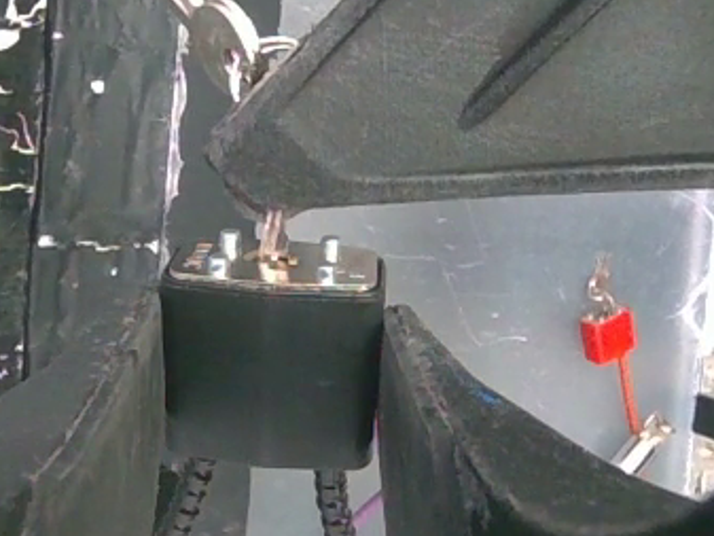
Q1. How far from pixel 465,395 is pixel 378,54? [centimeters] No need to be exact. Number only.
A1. 5

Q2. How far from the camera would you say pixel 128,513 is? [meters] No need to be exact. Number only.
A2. 0.11

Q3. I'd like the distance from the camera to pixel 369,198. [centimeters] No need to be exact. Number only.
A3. 13

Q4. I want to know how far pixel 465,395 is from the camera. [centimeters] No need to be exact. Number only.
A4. 10

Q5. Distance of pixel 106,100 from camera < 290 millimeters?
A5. no

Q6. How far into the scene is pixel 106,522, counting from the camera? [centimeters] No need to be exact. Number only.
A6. 9

